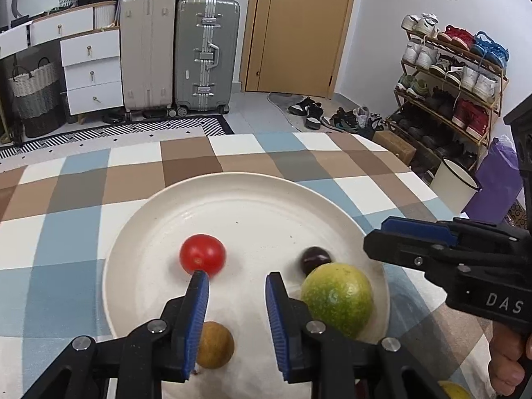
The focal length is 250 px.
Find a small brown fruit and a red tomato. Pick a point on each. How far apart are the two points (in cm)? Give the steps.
Small brown fruit: pixel (215, 345), depth ≈ 12.1 cm
Red tomato: pixel (201, 254), depth ≈ 15.0 cm
Difference across the image ≈ 4.6 cm
Depth difference = 15.0 - 12.1 = 2.9 cm
Straight-line distance = √(difference across the image² + depth difference²) = √(4.6² + 2.9²) = 5.4 cm
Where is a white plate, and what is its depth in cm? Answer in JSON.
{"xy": [244, 202], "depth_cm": 23.0}
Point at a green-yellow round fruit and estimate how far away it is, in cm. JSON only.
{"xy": [338, 299], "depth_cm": 12.3}
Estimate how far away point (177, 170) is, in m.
0.271
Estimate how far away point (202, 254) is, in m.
0.150
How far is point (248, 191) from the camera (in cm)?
23.2
